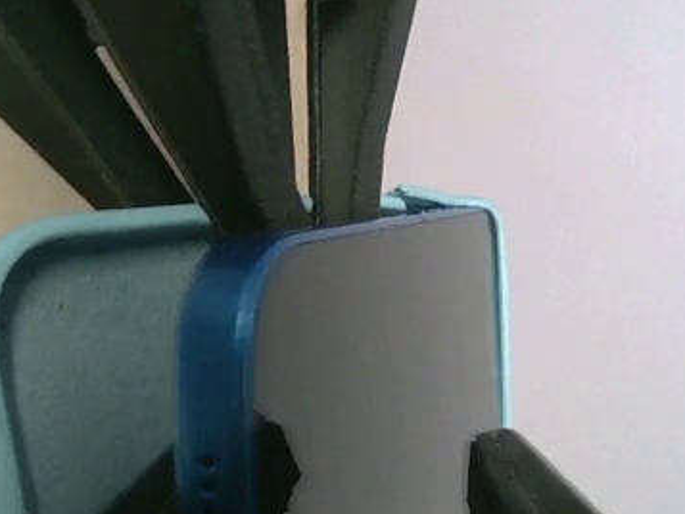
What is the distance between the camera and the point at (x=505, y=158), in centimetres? 56.0 cm
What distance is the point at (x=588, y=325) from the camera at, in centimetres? 54.1 cm
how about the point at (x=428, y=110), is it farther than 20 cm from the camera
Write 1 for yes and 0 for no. 1
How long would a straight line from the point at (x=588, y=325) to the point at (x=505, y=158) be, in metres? 0.135 m
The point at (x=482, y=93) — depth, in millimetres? 563 mm
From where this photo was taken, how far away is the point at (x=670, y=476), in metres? 0.523 m
